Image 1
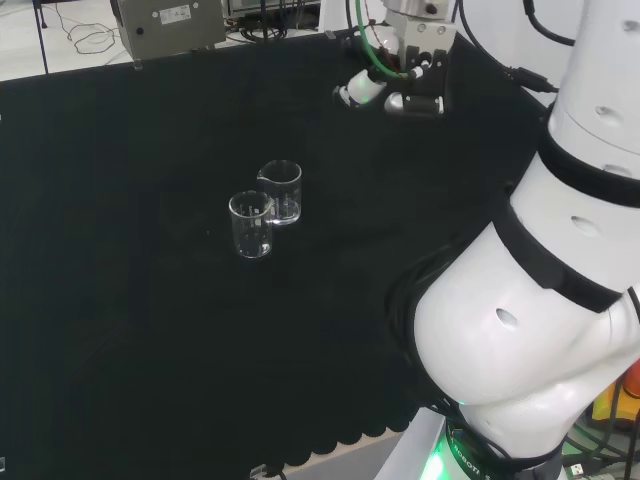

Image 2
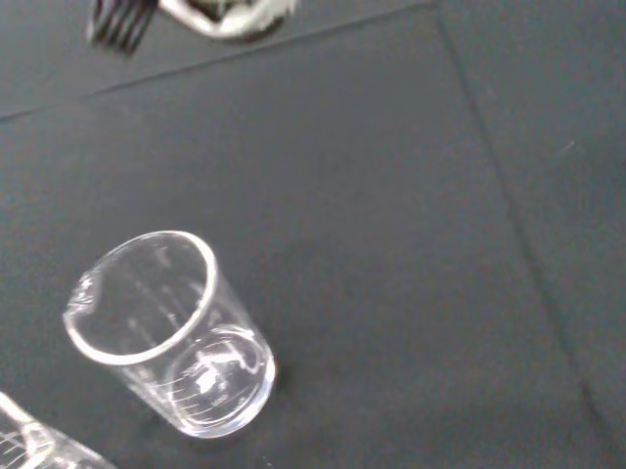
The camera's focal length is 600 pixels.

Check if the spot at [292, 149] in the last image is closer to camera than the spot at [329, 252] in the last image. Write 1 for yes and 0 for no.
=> 0
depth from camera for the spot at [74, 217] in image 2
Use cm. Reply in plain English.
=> Roughly 45 cm from the viewpoint.
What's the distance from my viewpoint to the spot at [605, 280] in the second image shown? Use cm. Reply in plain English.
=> It's 32 cm away.
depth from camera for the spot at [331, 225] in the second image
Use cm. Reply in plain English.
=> It's 39 cm away.
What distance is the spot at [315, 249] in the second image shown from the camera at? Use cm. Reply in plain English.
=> The camera is 38 cm from the spot at [315, 249] in the second image shown.
